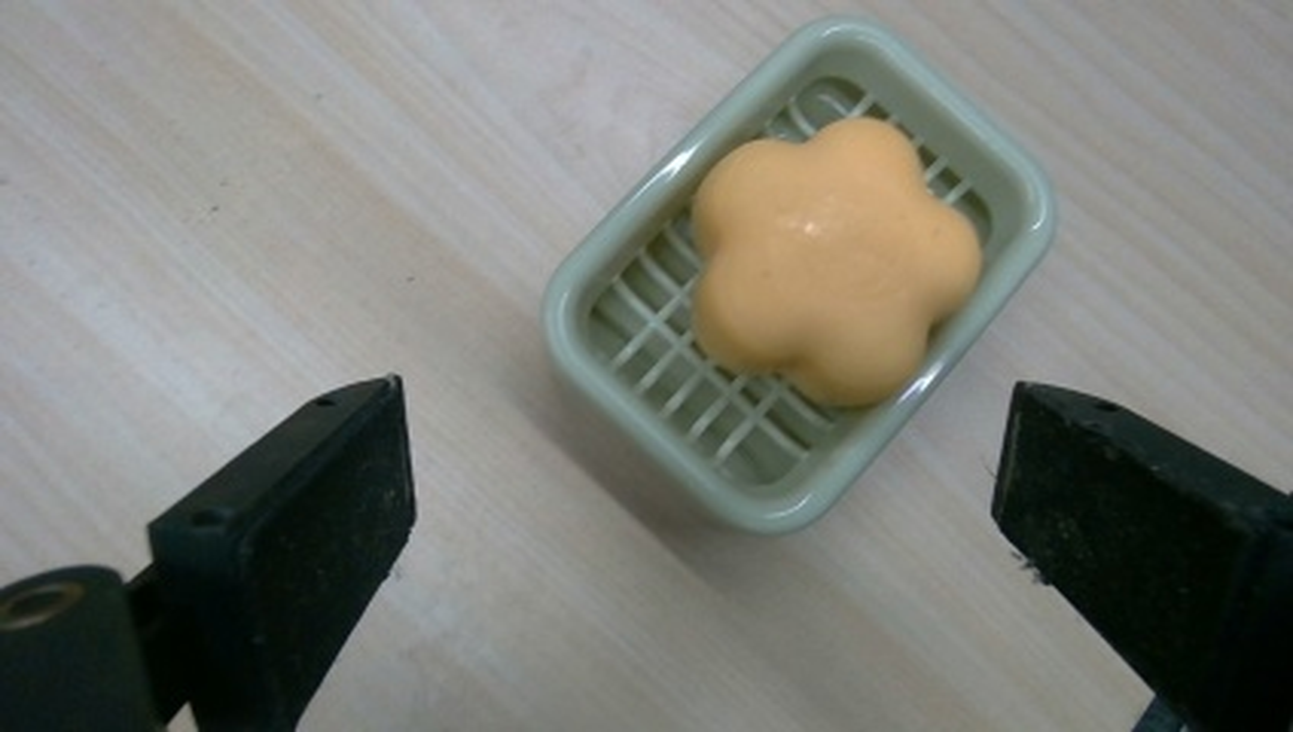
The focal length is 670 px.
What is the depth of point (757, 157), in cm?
14.6
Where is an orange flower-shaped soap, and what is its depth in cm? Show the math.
Pixel: (843, 254)
Opposite edges: (837, 123), (837, 404)
Size in the image = 404 − 123 = 281 px
Actual size ≈ 6.3 cm
Distance from the camera = focal length × actual size / size in the image = 670 × 6.3 / 281 = 15.0 cm
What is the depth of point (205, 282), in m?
0.183
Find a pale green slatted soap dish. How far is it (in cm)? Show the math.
Pixel: (766, 452)
Opposite edges: (673, 152), (928, 388)
Size in the image = √((928 − 673)² + (388 − 152)²) = 347 px
Actual size ≈ 8.5 cm
Distance from the camera = focal length × actual size / size in the image = 670 × 8.5 / 347 = 16.4 cm
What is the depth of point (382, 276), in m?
0.186
